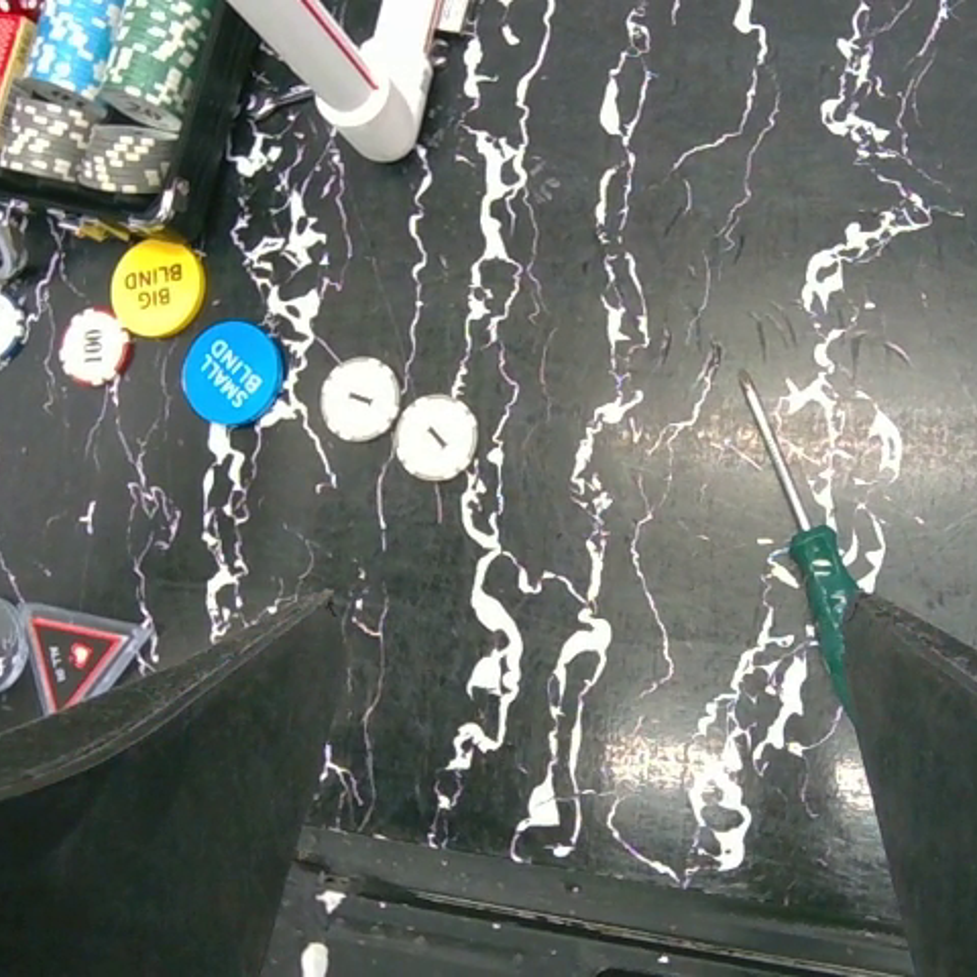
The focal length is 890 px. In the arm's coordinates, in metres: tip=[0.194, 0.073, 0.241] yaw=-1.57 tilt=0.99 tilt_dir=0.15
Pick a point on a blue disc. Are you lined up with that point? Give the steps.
Blue disc: at (235, 367)
Spot straight below the gripper: (708, 593)
Error right in the image ≈ -0.222 m
Error up in the image ≈ 0.108 m
Image right, in the arm's axes = (cos(yaw), sin(yaw)) = (cos(-1.57), sin(-1.57)) = (0.001, -1.000)
Image up, in the arm's axes = (-sin(yaw), cos(yaw)) = (1.000, 0.001)
Move = error right · image right + error up · image up = -0.222 · (0.001, -1.000) + 0.108 · (1.000, 0.001) = (0.108, 0.222) m
Target = tip + move = (0.194, 0.073) + (0.108, 0.222) = (0.302, 0.295) m
Distance to move = √(0.108² + 0.222²) = 0.247 m
Lined up (within 0.02 m)? 0.247 ≥ 0.02, so no
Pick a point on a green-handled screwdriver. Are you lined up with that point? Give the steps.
Green-handled screwdriver: at (829, 585)
Spot straight below the gripper: (708, 593)
Error right in the image ≈ 0.049 m
Error up in the image ≈ 0.004 m
Image right, in the arm's axes = (cos(yaw), sin(yaw)) = (cos(-1.57), sin(-1.57)) = (0.001, -1.000)
Image up, in the arm's axes = (-sin(yaw), cos(yaw)) = (1.000, 0.001)
Move = error right · image right + error up · image up = 0.049 · (0.001, -1.000) + 0.004 · (1.000, 0.001) = (0.004, -0.049) m
Target = tip + move = (0.194, 0.073) + (0.004, -0.049) = (0.198, 0.024) m
Distance to move = √(0.004² + (-0.049)²) = 0.049 m
Lined up (within 0.02 m)? 0.049 ≥ 0.02, so no
